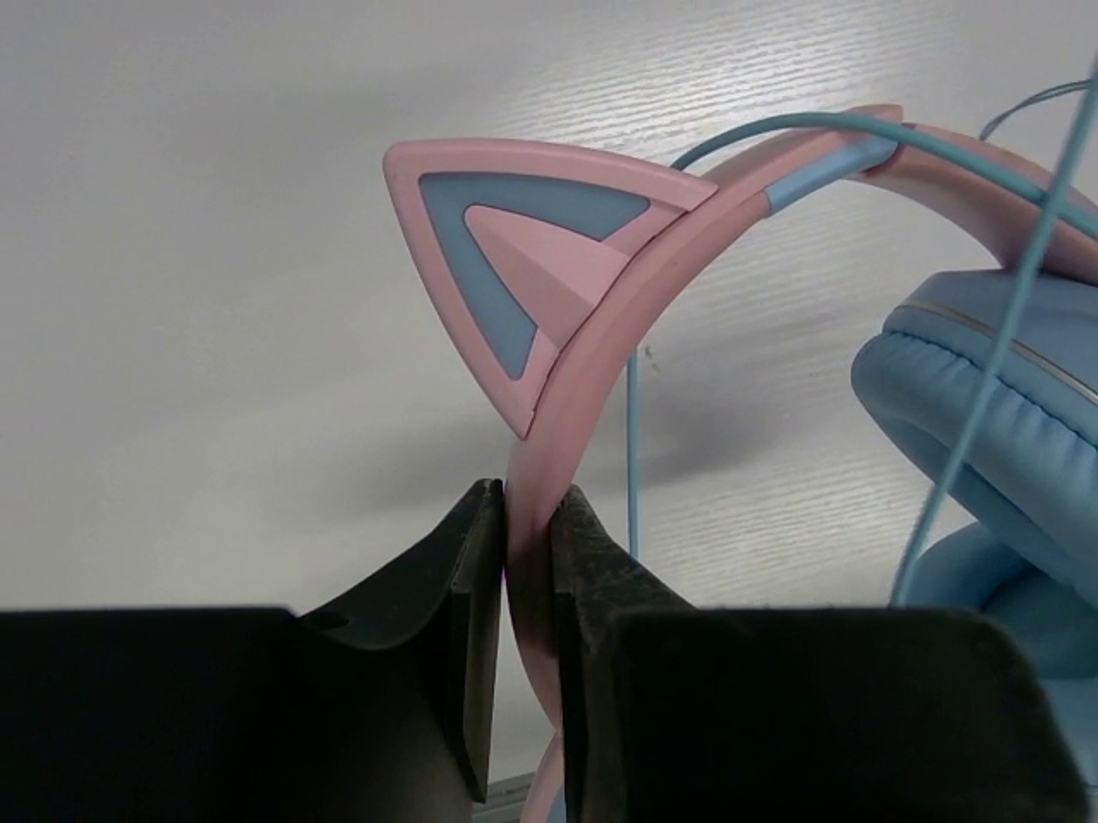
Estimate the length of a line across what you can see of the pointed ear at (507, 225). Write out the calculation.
Actual size ≈ 4.0 cm
Opposite edges: (402, 144), (601, 298)
Size in pixels = sqrt((601 - 402)^2 + (298 - 144)^2) = 252 px
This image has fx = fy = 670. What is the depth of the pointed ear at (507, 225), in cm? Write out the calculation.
Depth = focal length * actual size / size in pixels = 670 * 4.0 / 252 = 10.6 cm
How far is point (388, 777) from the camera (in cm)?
6.0
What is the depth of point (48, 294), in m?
0.30
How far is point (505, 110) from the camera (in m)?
0.30
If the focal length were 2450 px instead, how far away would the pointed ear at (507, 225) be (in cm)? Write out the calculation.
Depth = focal length * actual size / size in pixels = 2450 * 4.0 / 252 = 38.9 cm
